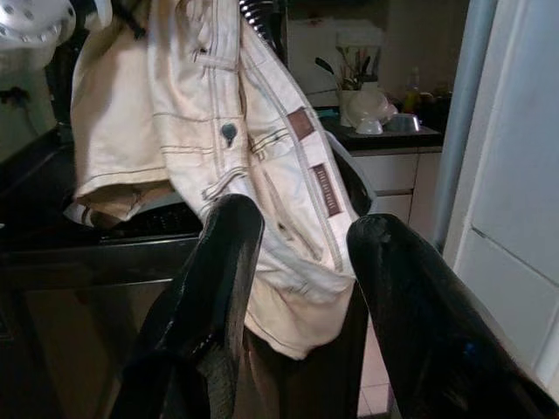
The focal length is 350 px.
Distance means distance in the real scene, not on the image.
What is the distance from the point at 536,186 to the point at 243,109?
286 mm

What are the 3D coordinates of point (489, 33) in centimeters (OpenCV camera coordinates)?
(19.6, -15.8, 32.5)

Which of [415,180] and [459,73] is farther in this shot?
[415,180]

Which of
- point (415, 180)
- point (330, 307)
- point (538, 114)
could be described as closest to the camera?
point (538, 114)

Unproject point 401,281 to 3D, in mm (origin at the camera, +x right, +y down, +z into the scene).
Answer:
(25, 16, 72)

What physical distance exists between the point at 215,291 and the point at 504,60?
34.8 cm

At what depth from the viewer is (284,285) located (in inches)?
14.14

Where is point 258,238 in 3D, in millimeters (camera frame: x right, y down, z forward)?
(-6, 10, 101)

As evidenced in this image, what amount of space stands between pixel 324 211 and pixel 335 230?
2.1 cm

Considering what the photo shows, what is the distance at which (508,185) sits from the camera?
1.020 feet

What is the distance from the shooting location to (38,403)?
1.604 feet

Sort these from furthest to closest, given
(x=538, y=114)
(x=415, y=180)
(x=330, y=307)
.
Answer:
(x=415, y=180)
(x=330, y=307)
(x=538, y=114)

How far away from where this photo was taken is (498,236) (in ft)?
1.07

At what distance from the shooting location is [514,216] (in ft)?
1.01

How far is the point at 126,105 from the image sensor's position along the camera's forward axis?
0.37 m

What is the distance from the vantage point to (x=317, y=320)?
379 millimetres

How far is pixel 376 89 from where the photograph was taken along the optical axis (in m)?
1.13

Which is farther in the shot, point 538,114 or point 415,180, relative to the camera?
point 415,180

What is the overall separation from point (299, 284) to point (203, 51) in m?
0.26

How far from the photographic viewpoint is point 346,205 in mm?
349

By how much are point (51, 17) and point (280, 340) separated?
36.8 centimetres

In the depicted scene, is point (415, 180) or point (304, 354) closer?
point (304, 354)

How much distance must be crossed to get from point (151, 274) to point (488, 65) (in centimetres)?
41.2
